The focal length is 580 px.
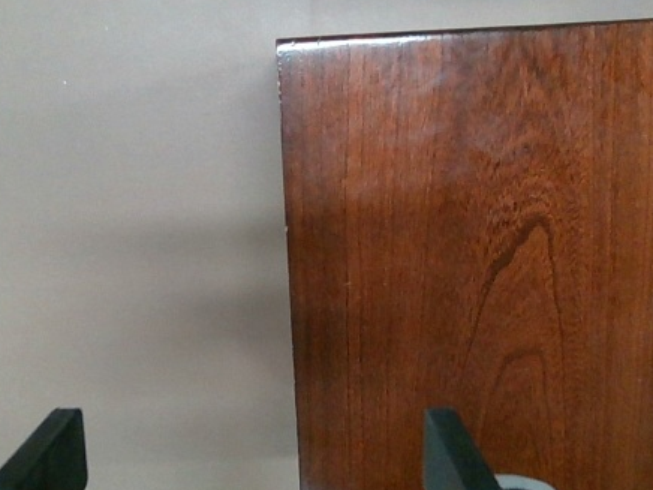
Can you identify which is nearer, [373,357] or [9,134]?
[373,357]

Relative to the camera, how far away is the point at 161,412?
61.9 cm

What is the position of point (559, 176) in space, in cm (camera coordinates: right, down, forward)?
(14.0, -4.2, 36.6)

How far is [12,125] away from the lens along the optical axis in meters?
0.526

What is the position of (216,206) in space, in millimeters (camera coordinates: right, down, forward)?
(-109, -39, 565)

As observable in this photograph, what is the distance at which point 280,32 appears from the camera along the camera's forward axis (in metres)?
0.527

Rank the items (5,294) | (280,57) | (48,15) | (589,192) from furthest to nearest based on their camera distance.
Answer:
1. (5,294)
2. (48,15)
3. (589,192)
4. (280,57)

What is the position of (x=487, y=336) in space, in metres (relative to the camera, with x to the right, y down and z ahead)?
(0.103, 0.059, 0.388)

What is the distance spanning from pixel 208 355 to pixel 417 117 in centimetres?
36.7

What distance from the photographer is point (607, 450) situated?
420mm

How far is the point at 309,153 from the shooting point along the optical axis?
34.8 cm

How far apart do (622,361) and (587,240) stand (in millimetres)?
90

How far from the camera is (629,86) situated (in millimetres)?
356

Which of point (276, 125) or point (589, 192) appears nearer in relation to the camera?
point (589, 192)

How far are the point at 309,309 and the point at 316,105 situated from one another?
0.415 ft

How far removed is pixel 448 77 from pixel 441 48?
0.055ft

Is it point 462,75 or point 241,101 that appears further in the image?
point 241,101

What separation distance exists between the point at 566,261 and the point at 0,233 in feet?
1.665

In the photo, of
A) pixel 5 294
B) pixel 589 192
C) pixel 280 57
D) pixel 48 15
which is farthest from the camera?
pixel 5 294

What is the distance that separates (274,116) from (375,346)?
262 mm

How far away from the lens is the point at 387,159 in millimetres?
353

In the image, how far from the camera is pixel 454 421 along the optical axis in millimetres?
145

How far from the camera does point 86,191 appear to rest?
549 mm
